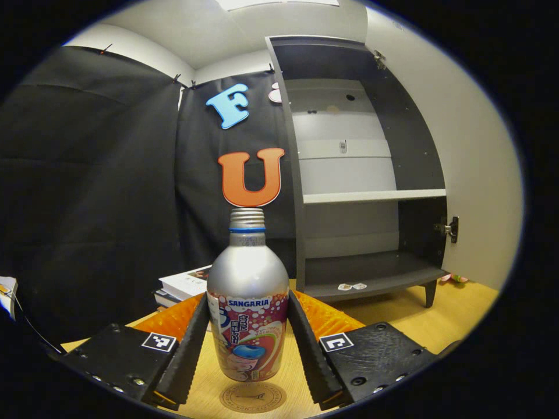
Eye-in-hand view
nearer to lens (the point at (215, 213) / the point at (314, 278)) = point at (314, 278)
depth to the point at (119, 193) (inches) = 21.6
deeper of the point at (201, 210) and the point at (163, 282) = point at (201, 210)
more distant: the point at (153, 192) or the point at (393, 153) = point at (153, 192)
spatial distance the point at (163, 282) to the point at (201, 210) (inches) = 18.9
